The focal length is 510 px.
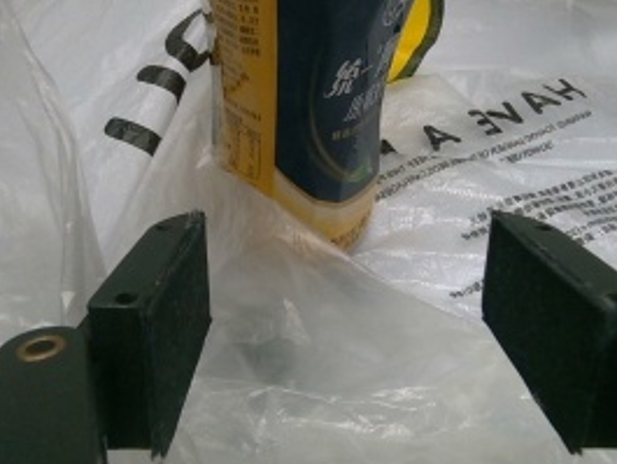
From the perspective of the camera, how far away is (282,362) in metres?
0.16

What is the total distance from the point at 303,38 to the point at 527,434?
0.13 meters

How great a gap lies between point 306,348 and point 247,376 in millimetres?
20

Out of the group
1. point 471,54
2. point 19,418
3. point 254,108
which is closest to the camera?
point 19,418

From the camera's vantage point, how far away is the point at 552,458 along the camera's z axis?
0.14 meters

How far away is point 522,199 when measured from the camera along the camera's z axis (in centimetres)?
20.3

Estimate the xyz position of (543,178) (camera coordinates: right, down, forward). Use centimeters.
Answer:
(9.8, -2.2, 21.2)

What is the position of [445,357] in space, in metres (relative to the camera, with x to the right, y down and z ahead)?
(0.044, 0.040, 0.163)

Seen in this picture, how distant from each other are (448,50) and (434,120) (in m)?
0.06

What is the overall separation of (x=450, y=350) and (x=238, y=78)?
0.11 meters

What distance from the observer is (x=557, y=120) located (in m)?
0.23

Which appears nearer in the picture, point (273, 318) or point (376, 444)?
point (376, 444)

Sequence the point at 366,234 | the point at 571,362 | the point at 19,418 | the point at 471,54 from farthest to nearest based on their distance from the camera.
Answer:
1. the point at 471,54
2. the point at 366,234
3. the point at 571,362
4. the point at 19,418

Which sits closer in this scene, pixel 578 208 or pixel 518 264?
pixel 518 264

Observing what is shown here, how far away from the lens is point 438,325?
0.560 feet

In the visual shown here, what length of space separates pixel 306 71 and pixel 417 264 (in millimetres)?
93

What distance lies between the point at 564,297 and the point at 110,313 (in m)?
0.07

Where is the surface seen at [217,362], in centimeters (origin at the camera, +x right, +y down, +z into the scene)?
(-2.9, 4.1, 15.9)

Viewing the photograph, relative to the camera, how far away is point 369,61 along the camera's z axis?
0.12m

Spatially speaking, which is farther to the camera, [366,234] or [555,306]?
[366,234]

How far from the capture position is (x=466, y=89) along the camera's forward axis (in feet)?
0.80

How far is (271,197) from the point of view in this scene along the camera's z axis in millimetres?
154

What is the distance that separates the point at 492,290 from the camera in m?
0.10
